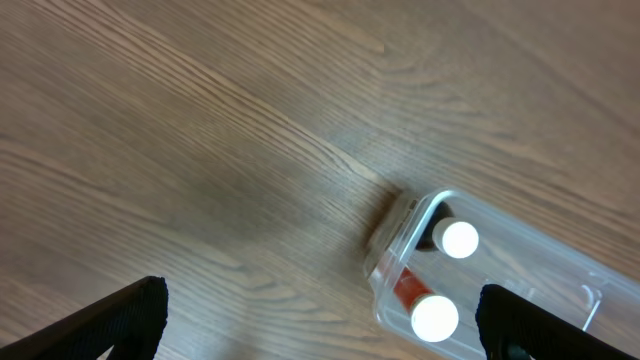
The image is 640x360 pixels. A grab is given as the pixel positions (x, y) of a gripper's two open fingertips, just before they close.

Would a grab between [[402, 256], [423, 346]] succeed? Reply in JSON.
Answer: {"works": true}

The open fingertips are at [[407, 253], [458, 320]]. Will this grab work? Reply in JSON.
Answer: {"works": true}

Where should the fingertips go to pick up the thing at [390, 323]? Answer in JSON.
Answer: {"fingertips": [[395, 345], [426, 253]]}

